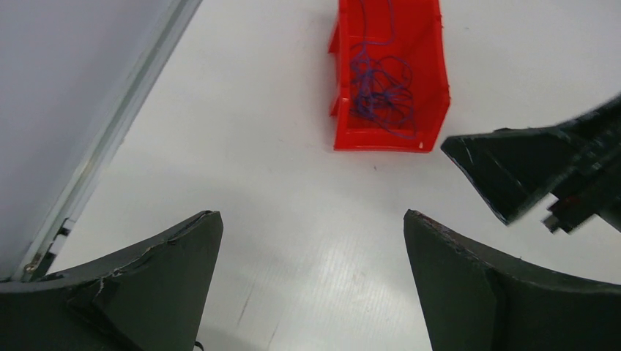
Prompt: What's the distance between the spot at pixel (441, 276) and the spot at pixel (203, 246) (centimetres)?
Response: 8.9 centimeters.

Prompt: Assess if the spot at pixel (381, 124) is at a larger distance from the camera than the spot at pixel (441, 276). Yes or no?
Response: Yes.

Prompt: nearer the camera? the spot at pixel (481, 292) or the spot at pixel (381, 140)
Response: The spot at pixel (481, 292).

